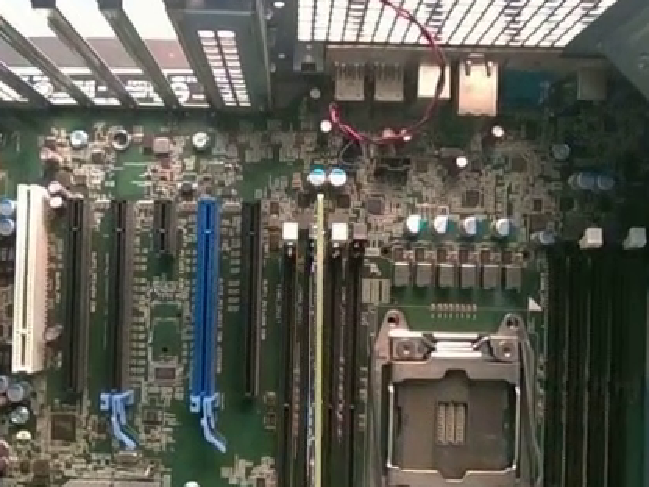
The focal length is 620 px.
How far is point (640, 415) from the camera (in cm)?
28.7
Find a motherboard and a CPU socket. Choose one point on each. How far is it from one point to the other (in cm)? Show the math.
Motherboard: pixel (237, 317), depth ≈ 29.0 cm
CPU socket: pixel (450, 414), depth ≈ 28.6 cm
Gap across the image ≈ 10.9 cm
Depth gap = 29.0 − 28.6 = 0.4 cm
Total distance = √(gap across the image² + depth gap²) = √(10.9² + 0.4²) = 10.9 cm
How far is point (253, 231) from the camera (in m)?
0.283
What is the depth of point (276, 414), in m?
0.289
